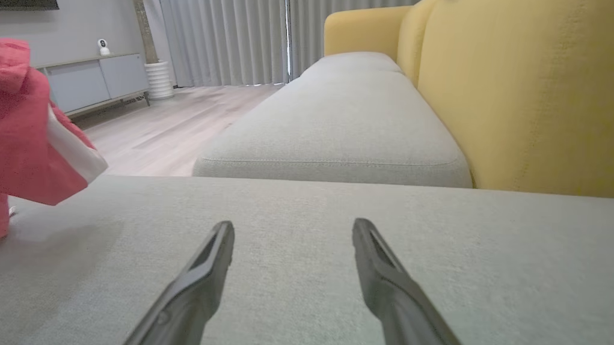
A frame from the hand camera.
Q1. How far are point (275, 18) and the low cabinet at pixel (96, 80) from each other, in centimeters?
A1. 199.3 centimeters or so.

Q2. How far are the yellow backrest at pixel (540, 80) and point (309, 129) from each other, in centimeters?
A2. 37.9 centimeters or so.

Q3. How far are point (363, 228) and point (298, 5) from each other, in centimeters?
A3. 375.7 centimeters or so.

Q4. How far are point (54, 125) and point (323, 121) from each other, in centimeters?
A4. 49.6 centimeters or so.

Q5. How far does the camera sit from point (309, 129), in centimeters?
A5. It's roughly 64.0 centimeters from the lens.

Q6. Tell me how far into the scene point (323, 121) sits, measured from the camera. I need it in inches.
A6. I'd estimate 26.3 inches.

